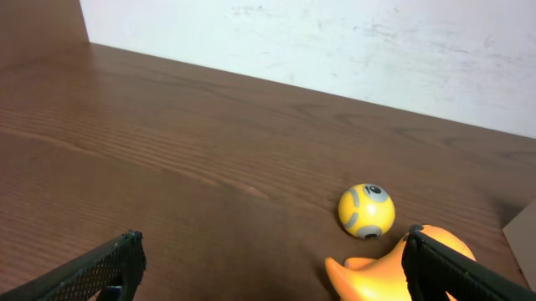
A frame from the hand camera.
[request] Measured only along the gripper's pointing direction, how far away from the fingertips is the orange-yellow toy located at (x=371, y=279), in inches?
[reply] 2.7
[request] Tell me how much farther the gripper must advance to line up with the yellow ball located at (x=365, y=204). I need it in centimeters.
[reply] 15.1
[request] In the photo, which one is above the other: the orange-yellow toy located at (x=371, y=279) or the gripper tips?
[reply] the gripper tips
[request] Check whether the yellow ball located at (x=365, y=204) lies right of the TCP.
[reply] yes
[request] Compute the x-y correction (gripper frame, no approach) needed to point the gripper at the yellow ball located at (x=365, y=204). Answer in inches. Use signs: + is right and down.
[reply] (3.8, 3.8)
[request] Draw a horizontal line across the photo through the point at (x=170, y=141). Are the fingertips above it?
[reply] no
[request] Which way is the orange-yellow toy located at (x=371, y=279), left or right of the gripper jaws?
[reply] right
